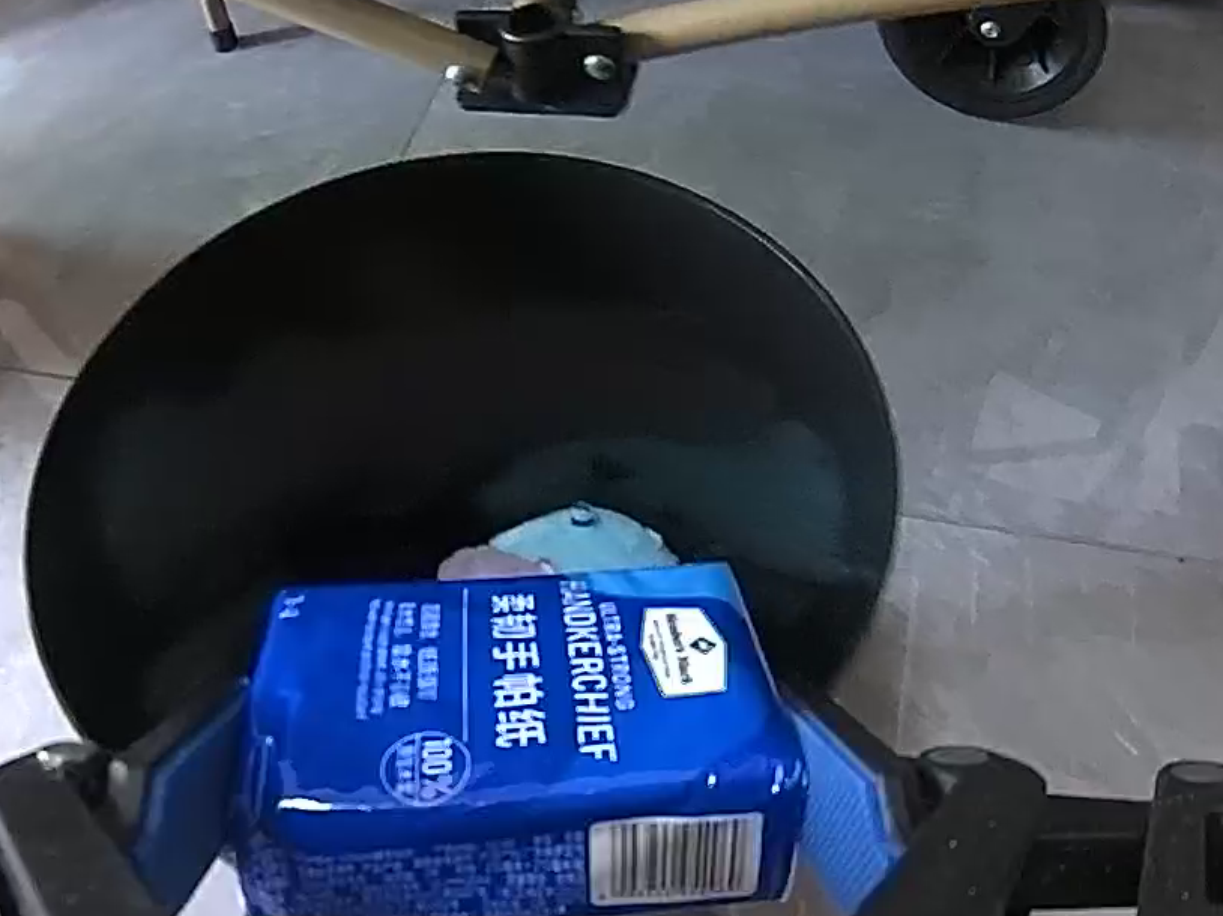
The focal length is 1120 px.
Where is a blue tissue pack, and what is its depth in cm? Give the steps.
Location: (522, 744)
Opposite edges: (235, 768), (795, 723)
Size in pixels = sqrt((795 - 235)^2 + (768 - 723)^2) = 562 px
Actual size ≈ 6.3 cm
Distance from the camera = focal length * actual size / size in pixels = 1120 * 6.3 / 562 = 12.6 cm
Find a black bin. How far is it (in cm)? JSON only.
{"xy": [462, 316], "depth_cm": 38.2}
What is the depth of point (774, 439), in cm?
34.3
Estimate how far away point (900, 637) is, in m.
0.52
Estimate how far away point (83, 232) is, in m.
0.75
